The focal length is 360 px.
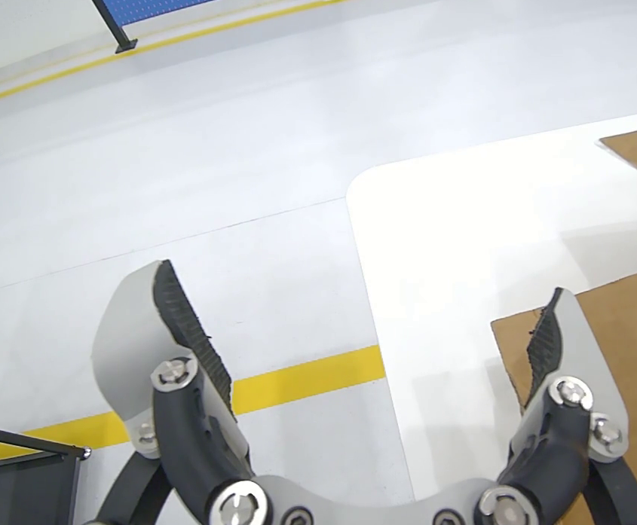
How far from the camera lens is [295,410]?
0.961 metres

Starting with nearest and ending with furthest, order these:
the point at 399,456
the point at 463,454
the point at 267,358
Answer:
the point at 463,454
the point at 399,456
the point at 267,358

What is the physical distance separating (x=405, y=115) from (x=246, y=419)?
130.4cm

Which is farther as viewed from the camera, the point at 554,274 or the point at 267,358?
the point at 267,358

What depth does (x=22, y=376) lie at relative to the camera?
120.6cm

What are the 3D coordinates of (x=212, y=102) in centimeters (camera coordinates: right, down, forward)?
(-52.4, -79.4, 186.9)

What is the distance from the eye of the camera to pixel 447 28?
183.7 cm

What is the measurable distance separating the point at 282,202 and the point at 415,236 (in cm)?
105.6

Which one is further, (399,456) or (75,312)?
(75,312)

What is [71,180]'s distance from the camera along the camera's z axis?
5.692 ft

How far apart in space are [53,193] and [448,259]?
6.243 feet

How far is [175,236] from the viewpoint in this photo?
1.403m

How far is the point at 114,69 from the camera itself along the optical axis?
2.303 m

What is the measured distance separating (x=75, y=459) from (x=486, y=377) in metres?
1.124

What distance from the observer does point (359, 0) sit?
7.238ft

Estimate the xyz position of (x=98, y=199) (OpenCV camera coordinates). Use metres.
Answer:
(-0.919, -0.265, 1.618)

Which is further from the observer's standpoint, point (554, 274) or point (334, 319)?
point (334, 319)

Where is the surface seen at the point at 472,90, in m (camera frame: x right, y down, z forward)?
(0.672, -0.760, 1.521)

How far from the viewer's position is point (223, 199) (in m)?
1.458

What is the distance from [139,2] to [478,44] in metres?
2.043

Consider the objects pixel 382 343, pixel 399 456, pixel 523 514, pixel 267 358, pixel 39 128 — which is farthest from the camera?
pixel 39 128

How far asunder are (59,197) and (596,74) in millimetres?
2421

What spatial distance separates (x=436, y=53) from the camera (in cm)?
173.0
